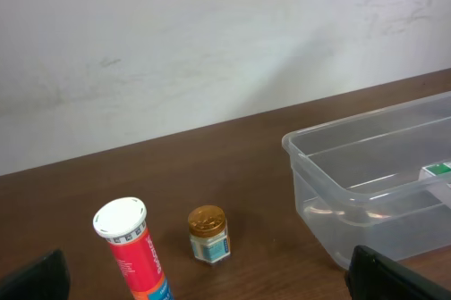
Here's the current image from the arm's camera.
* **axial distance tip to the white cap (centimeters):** 7
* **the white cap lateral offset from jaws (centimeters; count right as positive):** -5
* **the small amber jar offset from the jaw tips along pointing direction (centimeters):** 17
